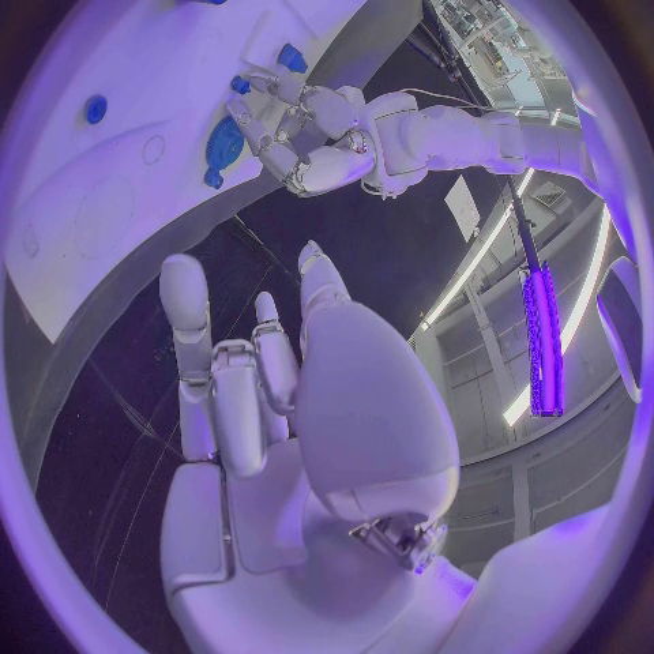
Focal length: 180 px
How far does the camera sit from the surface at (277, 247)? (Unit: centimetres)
95.4 cm
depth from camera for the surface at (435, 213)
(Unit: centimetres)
88.4 cm
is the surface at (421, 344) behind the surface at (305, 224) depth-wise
yes
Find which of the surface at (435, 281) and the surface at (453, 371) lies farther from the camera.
the surface at (453, 371)
